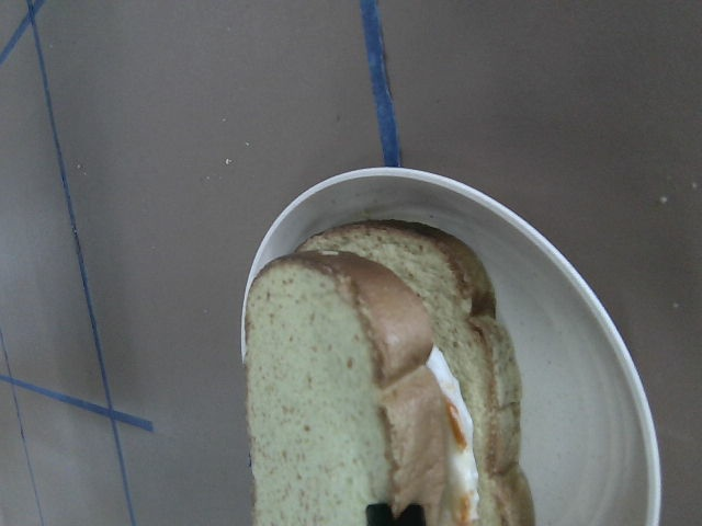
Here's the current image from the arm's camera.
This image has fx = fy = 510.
Comparing the point at (504, 449) and the point at (683, 38), the smaller distance from the camera belongs to the point at (683, 38).
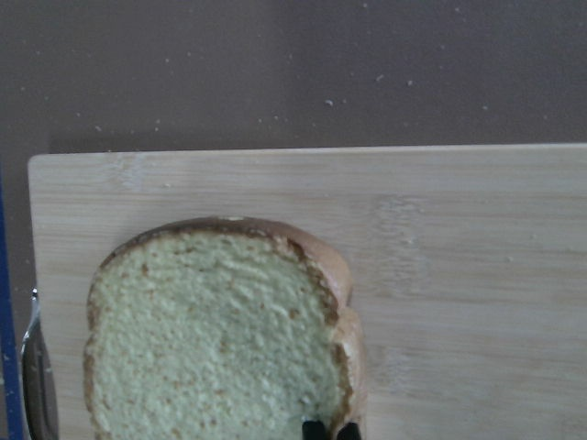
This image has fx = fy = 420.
Comparing the point at (354, 216) and the point at (14, 119), the smaller distance from the camera belongs to the point at (354, 216).
